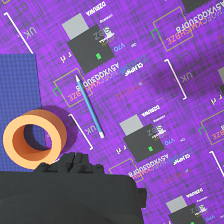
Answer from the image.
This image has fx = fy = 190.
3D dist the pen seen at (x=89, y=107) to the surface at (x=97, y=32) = 14.6 cm
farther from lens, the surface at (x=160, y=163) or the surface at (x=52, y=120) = the surface at (x=160, y=163)
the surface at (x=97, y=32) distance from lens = 36.9 cm
